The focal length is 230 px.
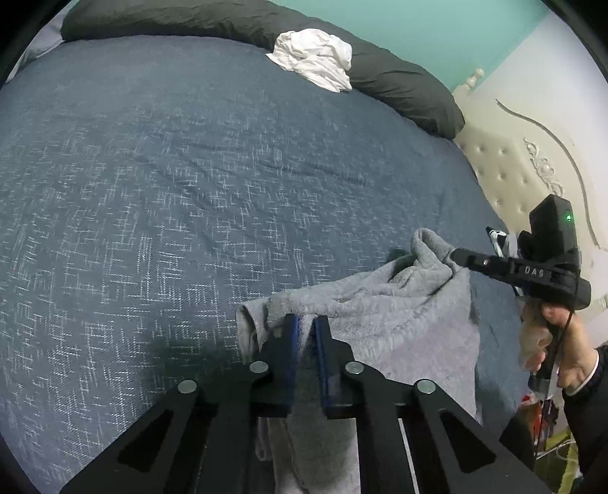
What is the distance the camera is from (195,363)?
0.135 metres

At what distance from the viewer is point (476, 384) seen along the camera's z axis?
0.275 m

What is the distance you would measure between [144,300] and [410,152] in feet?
2.370

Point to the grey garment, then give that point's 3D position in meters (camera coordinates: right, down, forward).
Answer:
(384, 315), at (0.055, 0.041, 0.154)

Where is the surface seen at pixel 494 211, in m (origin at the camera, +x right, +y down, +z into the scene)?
(0.947, -0.228, 0.872)

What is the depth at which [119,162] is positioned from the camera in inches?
6.38

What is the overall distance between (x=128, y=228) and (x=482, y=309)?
2.018ft

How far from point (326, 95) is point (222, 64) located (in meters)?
0.295

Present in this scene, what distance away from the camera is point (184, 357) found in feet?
0.436

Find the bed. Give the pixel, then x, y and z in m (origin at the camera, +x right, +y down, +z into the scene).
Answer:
(171,189), at (-0.123, -0.061, 0.182)

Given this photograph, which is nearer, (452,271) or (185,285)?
(185,285)

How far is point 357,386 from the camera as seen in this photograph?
7.1 cm

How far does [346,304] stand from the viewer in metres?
0.145

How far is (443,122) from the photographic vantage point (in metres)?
0.850

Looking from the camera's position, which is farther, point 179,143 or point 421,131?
point 421,131

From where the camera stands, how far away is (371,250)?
28.1cm

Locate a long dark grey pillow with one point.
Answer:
(189, 19)

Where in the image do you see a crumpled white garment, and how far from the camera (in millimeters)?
[315, 57], 512 millimeters

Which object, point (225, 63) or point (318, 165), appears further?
point (225, 63)

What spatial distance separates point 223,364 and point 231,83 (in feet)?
1.445

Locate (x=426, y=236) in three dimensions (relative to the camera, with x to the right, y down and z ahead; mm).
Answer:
(146, -25, 254)
